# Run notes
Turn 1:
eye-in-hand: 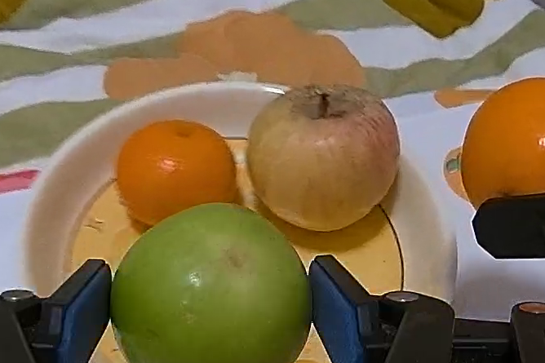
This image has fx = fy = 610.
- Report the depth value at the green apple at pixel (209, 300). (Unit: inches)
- 5.1 inches
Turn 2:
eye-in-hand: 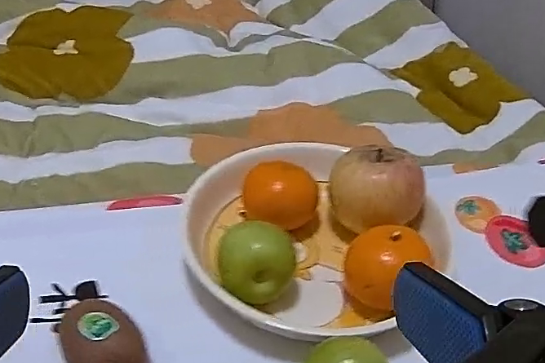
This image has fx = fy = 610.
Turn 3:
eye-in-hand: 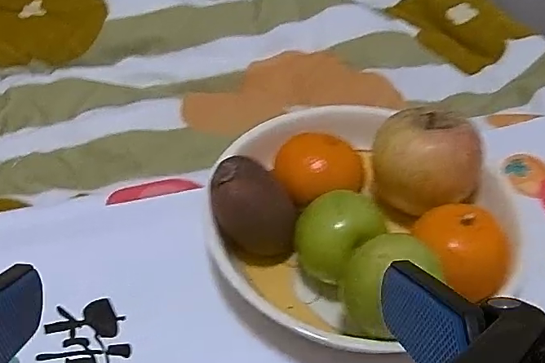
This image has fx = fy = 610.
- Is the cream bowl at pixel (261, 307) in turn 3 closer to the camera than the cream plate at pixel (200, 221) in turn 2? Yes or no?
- yes
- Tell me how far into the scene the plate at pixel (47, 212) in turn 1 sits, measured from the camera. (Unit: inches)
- 11.2 inches
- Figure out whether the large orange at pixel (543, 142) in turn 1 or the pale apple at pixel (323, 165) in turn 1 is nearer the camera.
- the large orange
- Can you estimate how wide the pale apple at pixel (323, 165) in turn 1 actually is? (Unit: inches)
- 2.8 inches
